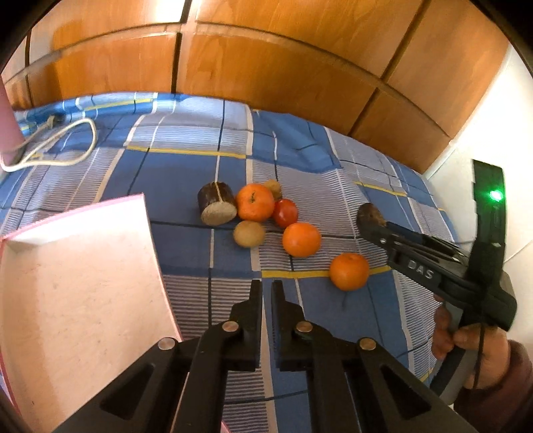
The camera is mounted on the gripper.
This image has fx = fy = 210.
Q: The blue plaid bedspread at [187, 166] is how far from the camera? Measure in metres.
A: 0.221 metres
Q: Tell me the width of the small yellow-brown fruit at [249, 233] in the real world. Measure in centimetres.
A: 2.9 centimetres
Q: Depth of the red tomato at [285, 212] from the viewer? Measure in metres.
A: 0.199 metres
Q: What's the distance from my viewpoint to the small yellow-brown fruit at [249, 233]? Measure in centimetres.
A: 17.9 centimetres
